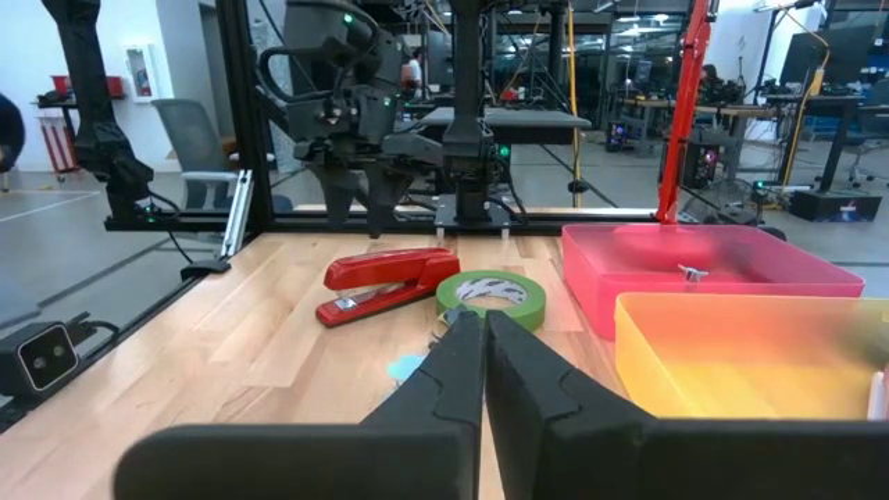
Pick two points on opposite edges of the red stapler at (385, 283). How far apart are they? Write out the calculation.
Actual size ≈ 6.4 cm
Edges: (376, 253), (393, 307)
Size in the image = √((393 − 376)² + (307 − 253)²) = 57 px
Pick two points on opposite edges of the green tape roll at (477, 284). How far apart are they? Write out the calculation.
Actual size ≈ 11.8 cm
Edges: (438, 286), (544, 305)
Size in the image = √((544 − 438)² + (305 − 286)²) = 108 px
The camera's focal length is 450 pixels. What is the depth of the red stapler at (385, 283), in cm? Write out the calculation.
Distance from the camera = focal length × actual size ÷ size in the image = 450 × 6.4 ÷ 57 = 50.5 cm
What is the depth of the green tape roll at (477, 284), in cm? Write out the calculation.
Distance from the camera = focal length × actual size ÷ size in the image = 450 × 11.8 ÷ 108 = 49.2 cm
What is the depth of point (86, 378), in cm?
39.0
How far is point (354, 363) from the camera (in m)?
0.415
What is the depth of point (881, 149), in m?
4.772
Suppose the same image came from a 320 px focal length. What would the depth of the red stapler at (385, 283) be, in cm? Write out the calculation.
Distance from the camera = focal length × actual size ÷ size in the image = 320 × 6.4 ÷ 57 = 35.9 cm
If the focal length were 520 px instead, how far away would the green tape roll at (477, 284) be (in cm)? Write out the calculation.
Distance from the camera = focal length × actual size ÷ size in the image = 520 × 11.8 ÷ 108 = 56.8 cm
